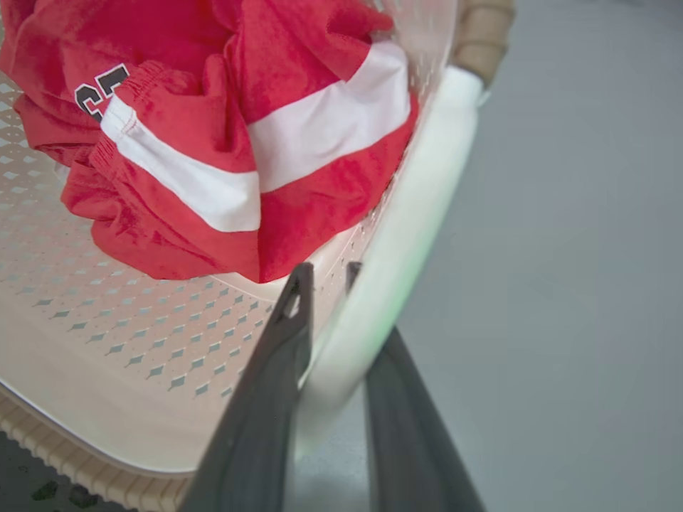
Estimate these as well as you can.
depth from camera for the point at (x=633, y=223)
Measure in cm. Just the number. 41.6
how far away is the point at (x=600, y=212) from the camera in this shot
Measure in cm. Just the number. 41.8
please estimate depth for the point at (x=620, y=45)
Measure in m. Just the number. 0.411
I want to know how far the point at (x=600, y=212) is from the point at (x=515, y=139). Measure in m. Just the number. 0.130
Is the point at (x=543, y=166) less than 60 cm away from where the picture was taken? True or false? true
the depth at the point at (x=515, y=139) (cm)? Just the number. 42.2
